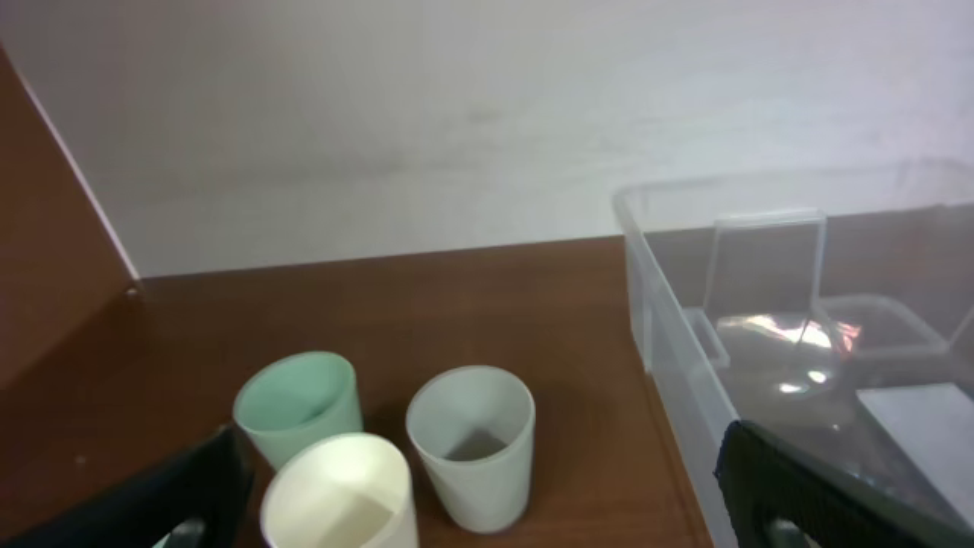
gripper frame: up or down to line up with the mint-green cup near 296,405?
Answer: down
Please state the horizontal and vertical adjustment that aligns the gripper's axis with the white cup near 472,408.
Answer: left by 0.4 inches and down by 6.3 inches
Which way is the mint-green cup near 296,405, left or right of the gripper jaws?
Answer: left
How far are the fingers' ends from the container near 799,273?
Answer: 17.6 inches
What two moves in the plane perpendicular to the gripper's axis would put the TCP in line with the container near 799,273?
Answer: right by 11.1 inches and down by 4.7 inches
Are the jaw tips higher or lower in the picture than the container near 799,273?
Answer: lower
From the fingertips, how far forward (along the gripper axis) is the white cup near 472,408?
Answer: 7.6 inches
